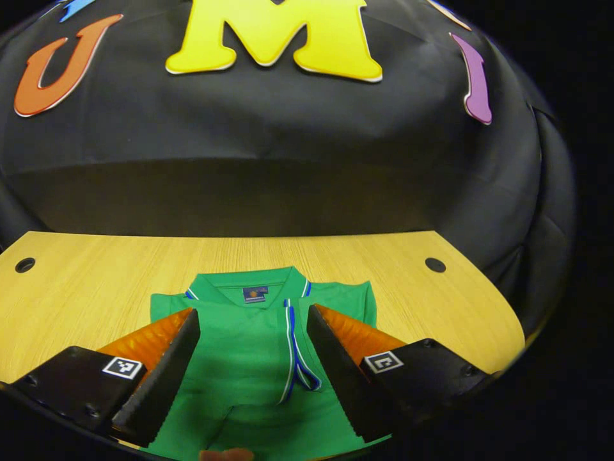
the point at x=199, y=292 distance from viewpoint	0.229 m
the point at x=159, y=344 z-depth	0.065 m
the point at x=255, y=266 or the point at x=286, y=291 farther away	the point at x=255, y=266
